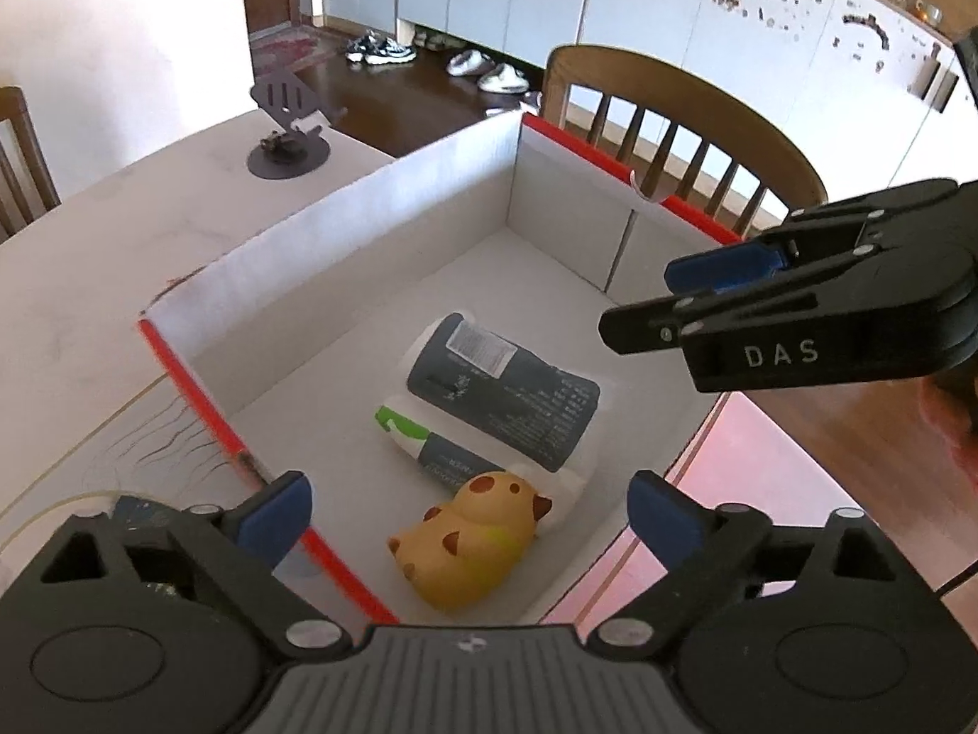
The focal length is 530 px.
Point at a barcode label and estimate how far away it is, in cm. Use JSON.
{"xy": [477, 346], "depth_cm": 27.7}
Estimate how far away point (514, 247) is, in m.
0.401
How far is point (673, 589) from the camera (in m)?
0.068
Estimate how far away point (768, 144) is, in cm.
56.9
